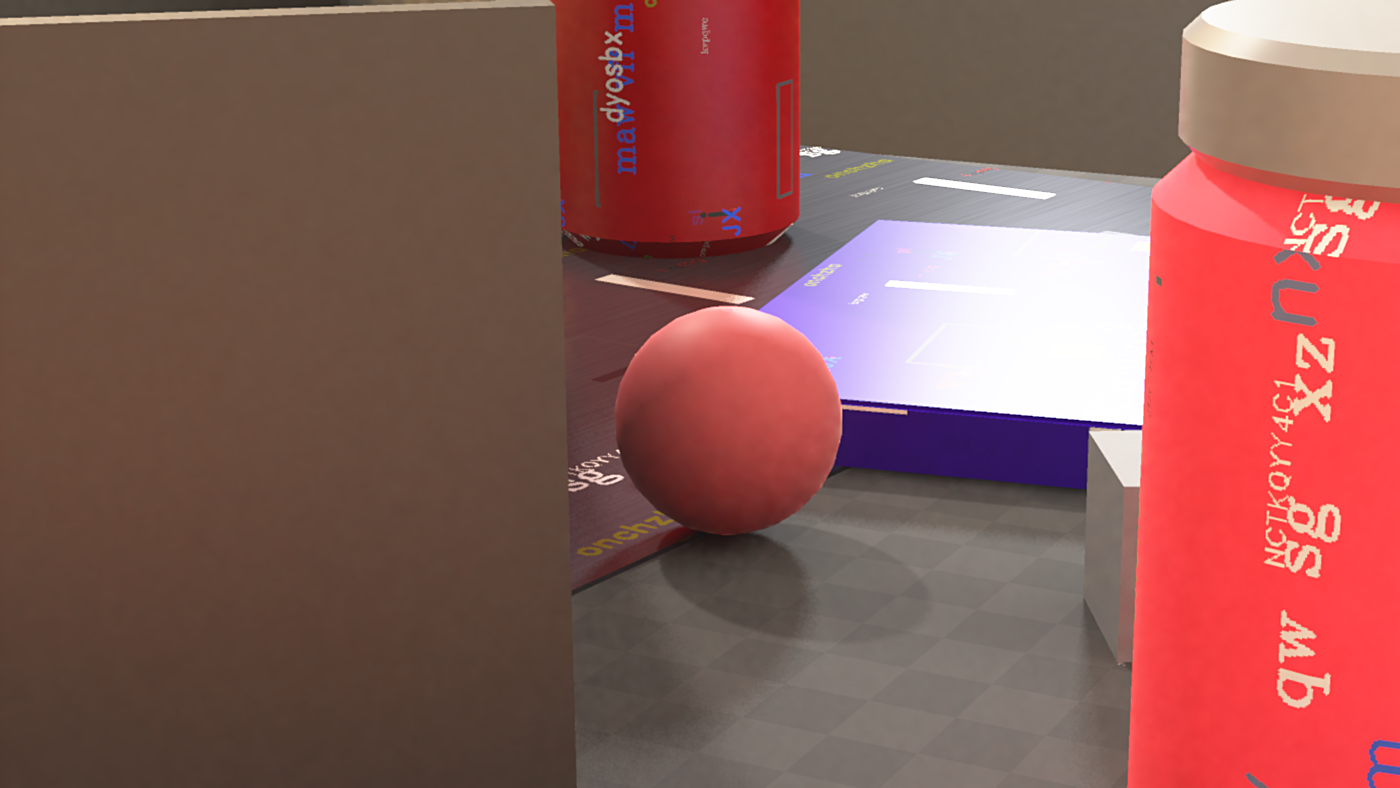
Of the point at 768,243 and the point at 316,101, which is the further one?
the point at 768,243

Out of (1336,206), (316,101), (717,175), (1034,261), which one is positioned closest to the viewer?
(1336,206)

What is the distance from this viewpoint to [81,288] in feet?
0.894

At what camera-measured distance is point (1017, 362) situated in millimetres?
525

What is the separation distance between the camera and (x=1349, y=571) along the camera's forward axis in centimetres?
25.2

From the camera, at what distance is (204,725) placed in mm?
289

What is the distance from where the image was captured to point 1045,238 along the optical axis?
0.641 metres

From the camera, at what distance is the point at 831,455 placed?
0.453 meters

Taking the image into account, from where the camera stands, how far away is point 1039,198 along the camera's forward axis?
2.496 feet

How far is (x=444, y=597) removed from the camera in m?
0.291

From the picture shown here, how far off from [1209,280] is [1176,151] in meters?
2.717

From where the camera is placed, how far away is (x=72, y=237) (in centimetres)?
27.1

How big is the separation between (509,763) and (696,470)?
14.8cm

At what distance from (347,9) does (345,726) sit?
85 millimetres

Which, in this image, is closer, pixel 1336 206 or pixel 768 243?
pixel 1336 206

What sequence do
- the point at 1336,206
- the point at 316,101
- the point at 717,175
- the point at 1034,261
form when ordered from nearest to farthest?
the point at 1336,206
the point at 316,101
the point at 1034,261
the point at 717,175

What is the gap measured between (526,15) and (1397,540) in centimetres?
11.0

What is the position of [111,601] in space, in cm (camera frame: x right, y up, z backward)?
(-6.8, -2.4, -28.3)

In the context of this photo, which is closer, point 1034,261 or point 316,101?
point 316,101

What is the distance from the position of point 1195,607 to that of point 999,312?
30.2cm

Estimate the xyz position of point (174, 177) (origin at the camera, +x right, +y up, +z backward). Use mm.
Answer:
(-58, 24, -271)

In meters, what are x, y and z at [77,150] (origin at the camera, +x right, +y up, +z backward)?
(-0.068, 0.027, -0.268)

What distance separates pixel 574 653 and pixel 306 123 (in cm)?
15.7
